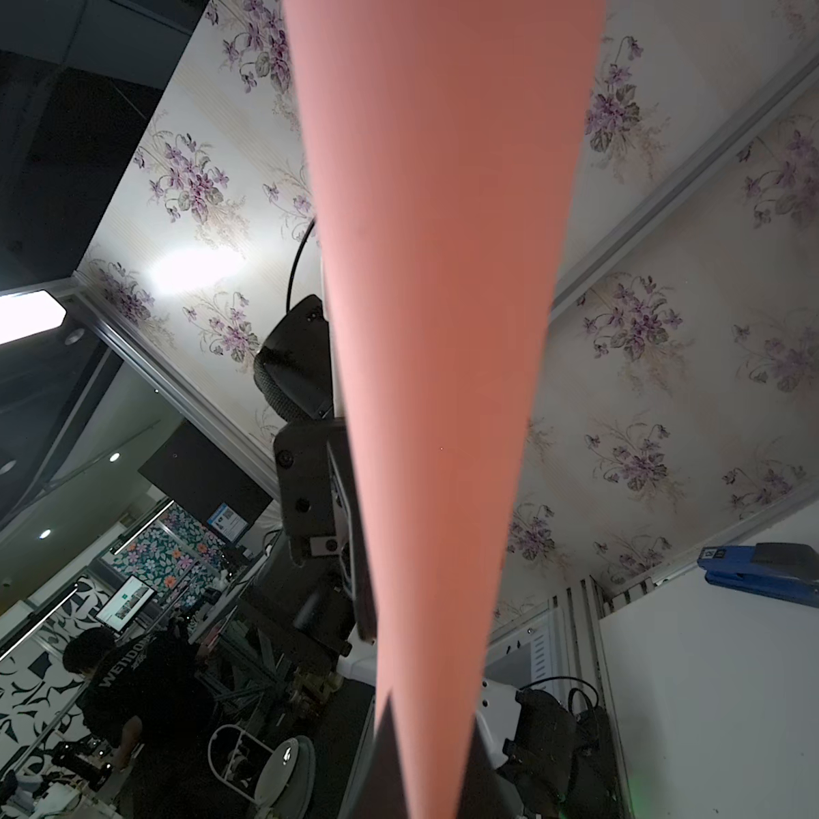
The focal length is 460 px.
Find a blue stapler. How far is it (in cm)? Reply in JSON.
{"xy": [772, 570], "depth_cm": 50.5}
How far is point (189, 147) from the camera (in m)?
0.64
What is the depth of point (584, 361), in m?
0.66
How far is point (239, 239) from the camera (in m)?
0.68
